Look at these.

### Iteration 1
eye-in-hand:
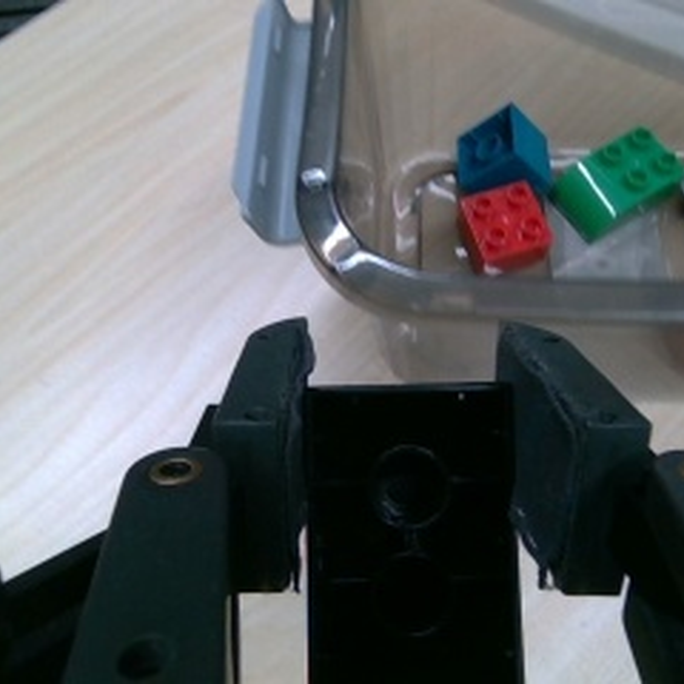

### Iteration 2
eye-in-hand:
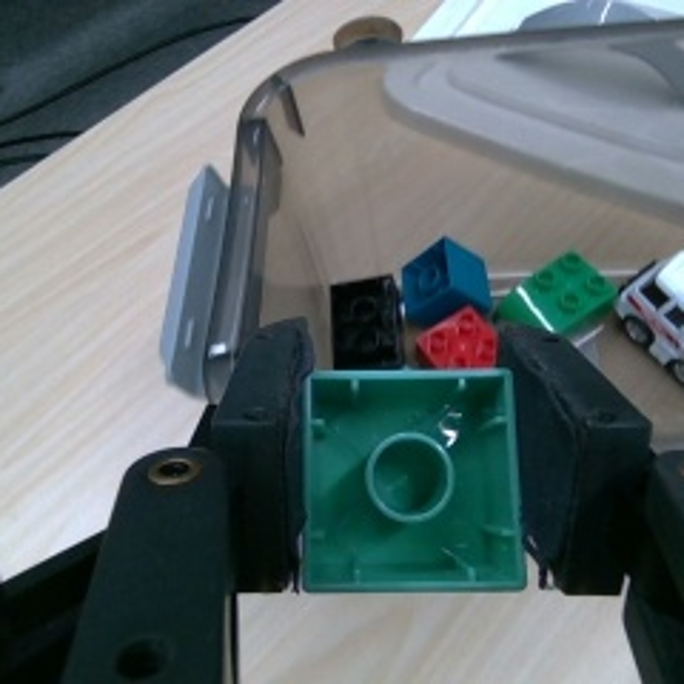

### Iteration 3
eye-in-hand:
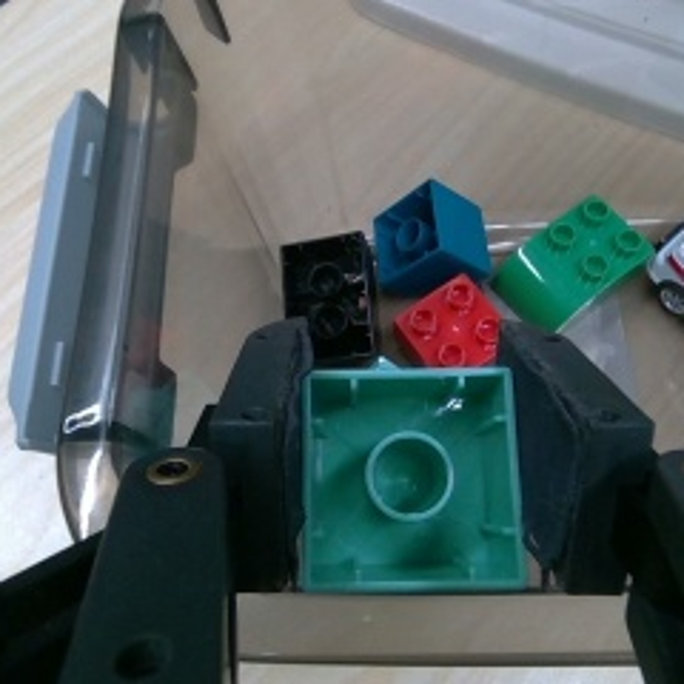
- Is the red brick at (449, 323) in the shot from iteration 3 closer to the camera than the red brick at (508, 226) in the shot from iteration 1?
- Yes
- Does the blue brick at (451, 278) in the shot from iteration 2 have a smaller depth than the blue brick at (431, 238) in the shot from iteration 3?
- No
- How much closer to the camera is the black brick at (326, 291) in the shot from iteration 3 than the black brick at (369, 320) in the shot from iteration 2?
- 6.7 cm
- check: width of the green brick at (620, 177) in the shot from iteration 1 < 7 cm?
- Yes
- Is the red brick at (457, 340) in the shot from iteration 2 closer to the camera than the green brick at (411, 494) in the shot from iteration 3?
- No
